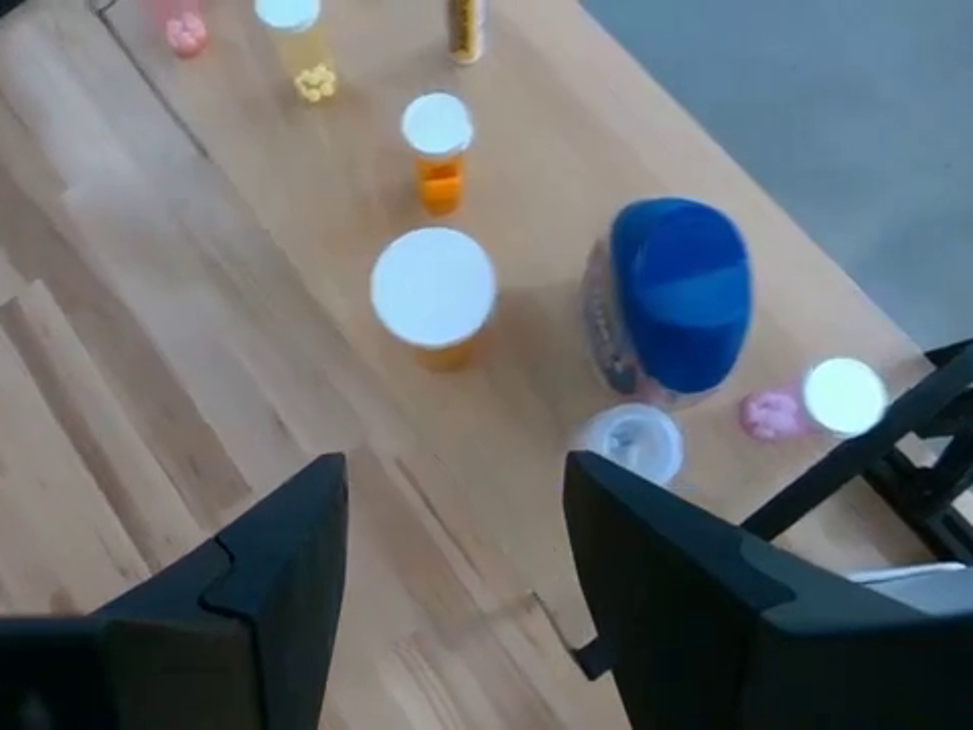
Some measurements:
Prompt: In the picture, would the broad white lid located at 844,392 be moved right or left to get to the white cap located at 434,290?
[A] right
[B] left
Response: B

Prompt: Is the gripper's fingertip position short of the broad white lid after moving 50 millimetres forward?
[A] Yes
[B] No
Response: A

